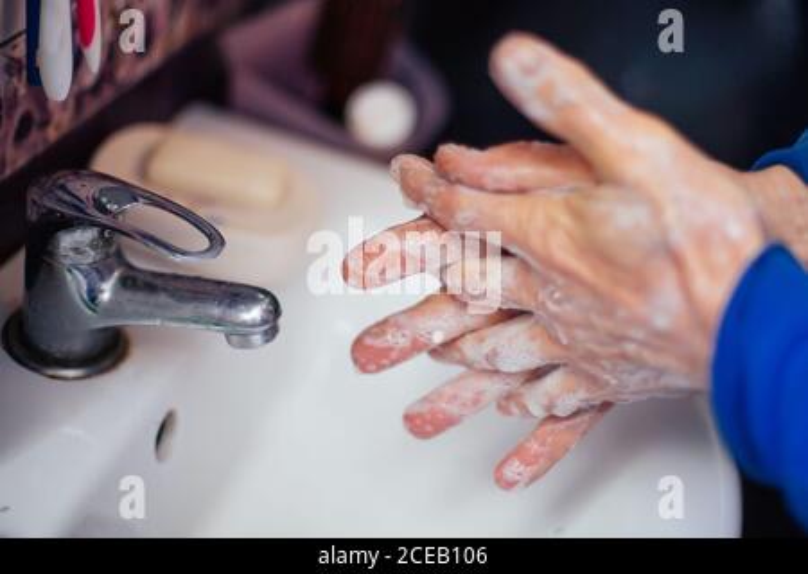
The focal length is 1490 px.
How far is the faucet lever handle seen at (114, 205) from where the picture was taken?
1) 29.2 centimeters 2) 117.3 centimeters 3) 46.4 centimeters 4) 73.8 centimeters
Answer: 4
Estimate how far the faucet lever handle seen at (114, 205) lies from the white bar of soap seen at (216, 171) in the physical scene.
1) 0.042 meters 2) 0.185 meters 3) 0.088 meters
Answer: 2
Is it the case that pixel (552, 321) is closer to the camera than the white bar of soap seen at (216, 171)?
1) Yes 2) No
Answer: 1
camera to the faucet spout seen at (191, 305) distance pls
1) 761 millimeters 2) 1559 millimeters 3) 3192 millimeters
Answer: 1
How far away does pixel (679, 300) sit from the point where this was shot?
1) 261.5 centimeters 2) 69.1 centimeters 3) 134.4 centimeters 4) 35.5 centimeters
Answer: 2
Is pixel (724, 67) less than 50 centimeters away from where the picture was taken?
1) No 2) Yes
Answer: 1
